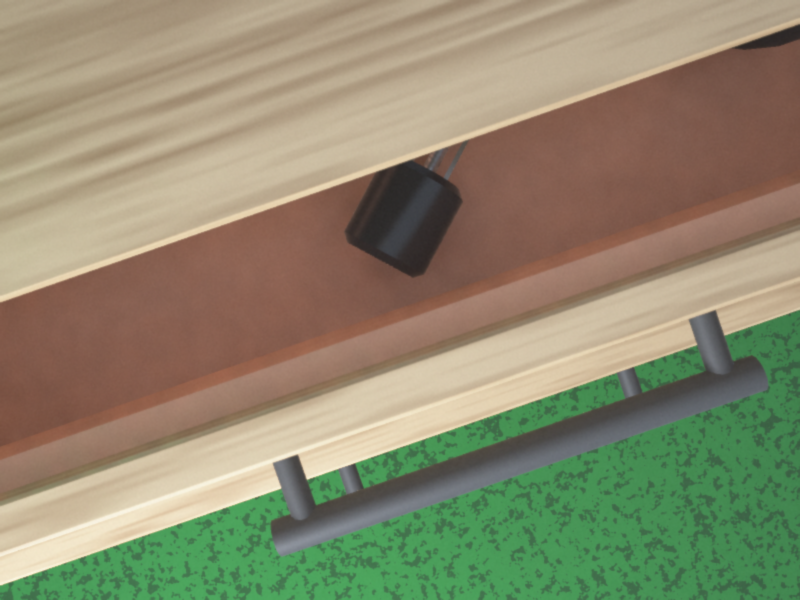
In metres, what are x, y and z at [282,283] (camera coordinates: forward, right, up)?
(0.276, -0.041, 0.006)

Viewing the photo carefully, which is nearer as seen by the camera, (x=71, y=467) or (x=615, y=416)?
(x=71, y=467)

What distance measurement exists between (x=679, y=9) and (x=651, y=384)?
15.06 inches

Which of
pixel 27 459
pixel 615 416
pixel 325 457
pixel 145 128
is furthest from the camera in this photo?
pixel 325 457

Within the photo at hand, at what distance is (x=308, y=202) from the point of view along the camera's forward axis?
0.275 metres

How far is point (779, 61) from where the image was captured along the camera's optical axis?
0.273m

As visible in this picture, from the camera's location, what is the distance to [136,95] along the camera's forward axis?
16.5 centimetres

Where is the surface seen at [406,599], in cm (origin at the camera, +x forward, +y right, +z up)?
(51.8, 0.4, -19.8)

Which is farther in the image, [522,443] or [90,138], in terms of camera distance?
[522,443]

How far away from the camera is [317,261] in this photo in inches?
10.85

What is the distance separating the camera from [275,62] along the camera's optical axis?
165 mm

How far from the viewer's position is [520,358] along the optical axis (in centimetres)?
17.8

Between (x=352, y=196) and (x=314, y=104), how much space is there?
10.9 centimetres

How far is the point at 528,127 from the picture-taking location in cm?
27.4

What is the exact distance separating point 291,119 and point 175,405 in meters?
0.079

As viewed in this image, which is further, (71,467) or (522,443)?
(522,443)

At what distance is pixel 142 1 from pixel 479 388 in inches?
4.37

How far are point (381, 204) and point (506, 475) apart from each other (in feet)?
0.295

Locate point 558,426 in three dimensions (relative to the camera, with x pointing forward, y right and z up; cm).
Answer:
(22.6, 4.6, -3.7)

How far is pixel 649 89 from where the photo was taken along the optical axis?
10.78 inches

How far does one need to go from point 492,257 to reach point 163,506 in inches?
6.01

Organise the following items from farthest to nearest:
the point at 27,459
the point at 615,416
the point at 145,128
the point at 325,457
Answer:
the point at 325,457
the point at 615,416
the point at 27,459
the point at 145,128

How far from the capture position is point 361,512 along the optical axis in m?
0.224
